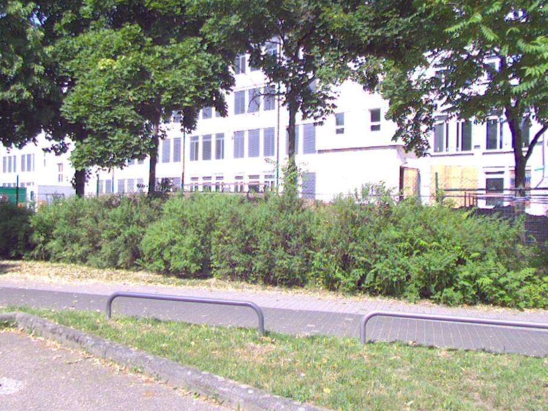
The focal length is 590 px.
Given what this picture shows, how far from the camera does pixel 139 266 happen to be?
12356mm

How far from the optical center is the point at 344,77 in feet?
38.4

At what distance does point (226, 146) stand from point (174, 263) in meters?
47.8

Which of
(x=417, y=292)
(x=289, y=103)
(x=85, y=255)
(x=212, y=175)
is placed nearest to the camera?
(x=417, y=292)

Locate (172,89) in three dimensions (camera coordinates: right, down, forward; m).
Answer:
(-2.15, -2.38, 12.32)

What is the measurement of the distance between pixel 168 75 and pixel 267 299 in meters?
5.64

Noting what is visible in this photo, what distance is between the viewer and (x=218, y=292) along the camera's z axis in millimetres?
10220

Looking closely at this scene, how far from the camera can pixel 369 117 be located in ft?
146

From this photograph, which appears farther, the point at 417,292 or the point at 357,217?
the point at 357,217

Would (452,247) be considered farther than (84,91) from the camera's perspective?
No

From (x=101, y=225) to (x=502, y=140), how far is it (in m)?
35.4

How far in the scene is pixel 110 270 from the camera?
12.3 meters

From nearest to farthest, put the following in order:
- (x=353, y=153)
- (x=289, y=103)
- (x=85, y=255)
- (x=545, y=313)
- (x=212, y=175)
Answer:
(x=545, y=313) → (x=289, y=103) → (x=85, y=255) → (x=353, y=153) → (x=212, y=175)

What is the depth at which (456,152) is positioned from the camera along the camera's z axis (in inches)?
1740

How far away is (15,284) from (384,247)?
6.50 meters

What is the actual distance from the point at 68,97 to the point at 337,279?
283 inches

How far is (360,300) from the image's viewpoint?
970 cm

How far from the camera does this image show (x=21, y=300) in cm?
855

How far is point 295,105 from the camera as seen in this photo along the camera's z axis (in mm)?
12574

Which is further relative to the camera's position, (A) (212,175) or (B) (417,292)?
(A) (212,175)

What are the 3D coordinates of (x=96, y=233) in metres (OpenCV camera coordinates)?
(-4.03, 0.61, 13.03)

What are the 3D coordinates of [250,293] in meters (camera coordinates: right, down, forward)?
(-0.42, 1.44, 10.07)

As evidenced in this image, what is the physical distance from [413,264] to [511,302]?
161 cm
